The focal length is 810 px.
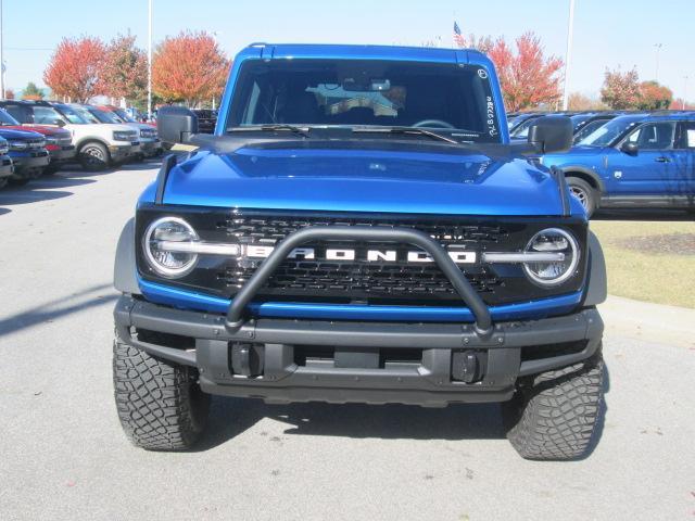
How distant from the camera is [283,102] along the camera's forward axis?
4.87 meters

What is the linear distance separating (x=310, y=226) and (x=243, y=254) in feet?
0.97

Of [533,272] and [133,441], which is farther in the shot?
[133,441]

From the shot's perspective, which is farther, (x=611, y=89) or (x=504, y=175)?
(x=611, y=89)

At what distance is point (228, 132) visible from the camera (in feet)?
15.4

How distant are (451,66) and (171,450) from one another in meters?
2.81

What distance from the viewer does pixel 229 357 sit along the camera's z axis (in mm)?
3236

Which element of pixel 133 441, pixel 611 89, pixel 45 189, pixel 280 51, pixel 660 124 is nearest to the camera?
pixel 133 441

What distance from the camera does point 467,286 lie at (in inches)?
123

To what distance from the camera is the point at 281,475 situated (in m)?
3.81

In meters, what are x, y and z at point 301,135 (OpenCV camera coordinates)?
(-0.25, -0.69, 4.48)

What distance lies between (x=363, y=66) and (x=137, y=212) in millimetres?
2121

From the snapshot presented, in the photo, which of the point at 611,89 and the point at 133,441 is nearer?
the point at 133,441

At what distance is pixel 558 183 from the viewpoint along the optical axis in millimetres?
3586

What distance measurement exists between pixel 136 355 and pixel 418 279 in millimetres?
1335

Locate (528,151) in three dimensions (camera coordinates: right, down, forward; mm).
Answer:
(1000, -604, 4488)

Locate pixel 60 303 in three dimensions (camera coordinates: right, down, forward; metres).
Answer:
(-2.51, 0.37, 7.09)

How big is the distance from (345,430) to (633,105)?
5067cm

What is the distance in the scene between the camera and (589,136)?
14.4 metres

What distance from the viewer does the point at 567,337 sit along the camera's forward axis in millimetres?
3330

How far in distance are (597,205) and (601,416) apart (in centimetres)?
941

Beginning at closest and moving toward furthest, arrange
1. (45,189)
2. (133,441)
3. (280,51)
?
(133,441)
(280,51)
(45,189)

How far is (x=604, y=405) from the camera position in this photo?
4855 mm
